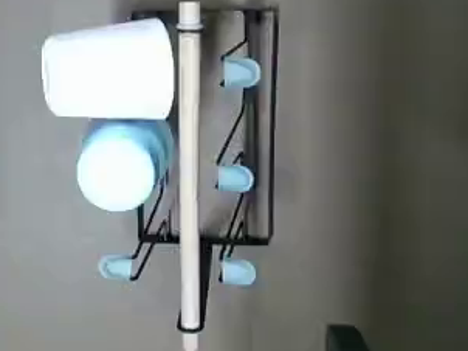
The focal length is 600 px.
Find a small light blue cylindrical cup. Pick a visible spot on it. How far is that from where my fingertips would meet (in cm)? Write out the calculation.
Where the fingertips would meet: pixel (152, 333), depth ≈ 15.6 cm
Small light blue cylindrical cup: pixel (124, 159), depth ≈ 42.2 cm
Ahead = object depth − fingertip depth = 42.2 − 15.6 = 26.6 cm
Right of the fingertips ≈ -3.3 cm
Down from the fingertips ≈ -3.6 cm
Straight-line distance = √(ahead² + right² + down²) = √(26.6² + (-3.3)² + (-3.6)²) = 27.0 cm
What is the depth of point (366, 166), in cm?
57.6
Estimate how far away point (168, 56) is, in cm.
41.5
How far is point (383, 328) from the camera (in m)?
0.609
